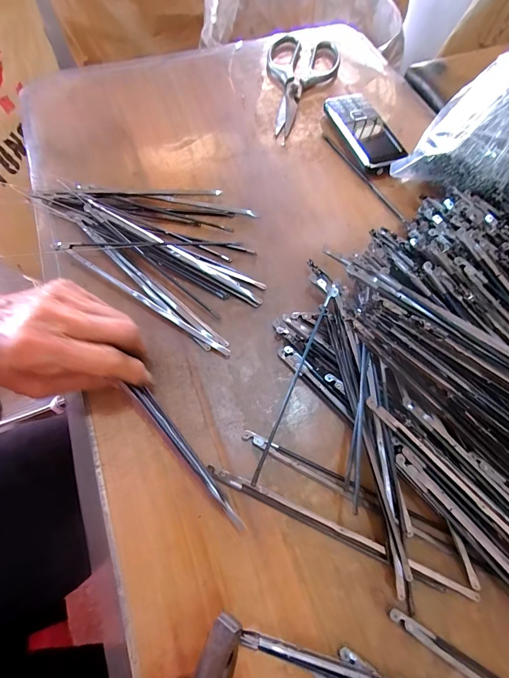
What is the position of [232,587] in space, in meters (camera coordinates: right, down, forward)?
(-0.014, 0.157, 0.204)

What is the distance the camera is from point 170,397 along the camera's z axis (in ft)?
0.84

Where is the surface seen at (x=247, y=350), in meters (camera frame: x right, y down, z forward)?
(-0.006, 0.010, 0.274)

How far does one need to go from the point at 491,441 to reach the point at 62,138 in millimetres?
515

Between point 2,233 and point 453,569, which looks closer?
point 453,569

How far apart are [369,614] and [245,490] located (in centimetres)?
10.6

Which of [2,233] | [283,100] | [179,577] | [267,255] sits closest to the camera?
[179,577]

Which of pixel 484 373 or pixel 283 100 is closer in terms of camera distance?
pixel 484 373

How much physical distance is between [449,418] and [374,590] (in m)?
0.12

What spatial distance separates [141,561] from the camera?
0.699 feet

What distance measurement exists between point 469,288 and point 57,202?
376 millimetres

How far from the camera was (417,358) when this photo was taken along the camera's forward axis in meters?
0.24

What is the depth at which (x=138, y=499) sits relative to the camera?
227 mm

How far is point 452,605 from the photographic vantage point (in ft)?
0.67

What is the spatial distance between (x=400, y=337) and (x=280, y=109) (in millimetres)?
338

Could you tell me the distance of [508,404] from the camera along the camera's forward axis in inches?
8.88

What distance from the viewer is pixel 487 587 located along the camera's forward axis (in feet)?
0.69

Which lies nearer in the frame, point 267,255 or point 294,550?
point 294,550

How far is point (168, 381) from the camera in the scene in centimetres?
26.1

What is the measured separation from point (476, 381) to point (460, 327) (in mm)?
39

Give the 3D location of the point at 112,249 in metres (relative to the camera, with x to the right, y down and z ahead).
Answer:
(-0.131, -0.082, 0.298)

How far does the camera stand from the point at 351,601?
0.676ft

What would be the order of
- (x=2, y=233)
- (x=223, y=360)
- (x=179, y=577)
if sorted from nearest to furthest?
1. (x=179, y=577)
2. (x=223, y=360)
3. (x=2, y=233)
